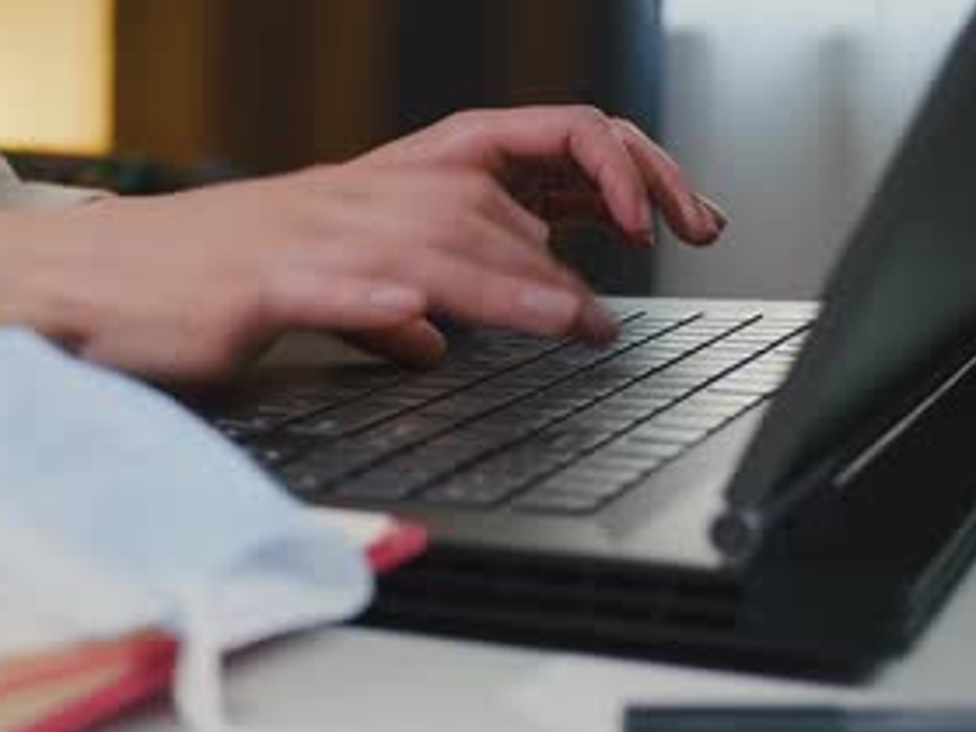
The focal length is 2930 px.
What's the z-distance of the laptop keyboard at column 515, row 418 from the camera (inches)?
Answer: 28.8 inches.
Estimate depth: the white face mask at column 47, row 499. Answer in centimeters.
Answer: 55.7 centimeters.
